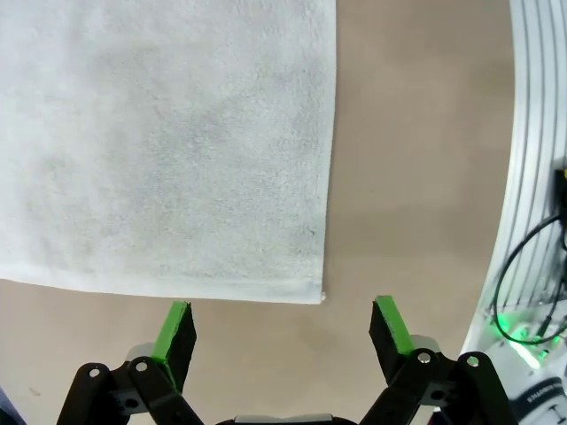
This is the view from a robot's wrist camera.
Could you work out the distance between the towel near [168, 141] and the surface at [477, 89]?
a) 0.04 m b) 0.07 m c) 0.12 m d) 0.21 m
d)
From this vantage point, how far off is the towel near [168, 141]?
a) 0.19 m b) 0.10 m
a)
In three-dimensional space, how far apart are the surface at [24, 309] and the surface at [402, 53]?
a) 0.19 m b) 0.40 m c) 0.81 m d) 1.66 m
b)
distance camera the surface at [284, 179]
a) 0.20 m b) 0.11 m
a)
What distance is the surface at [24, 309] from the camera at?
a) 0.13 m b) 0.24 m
b)
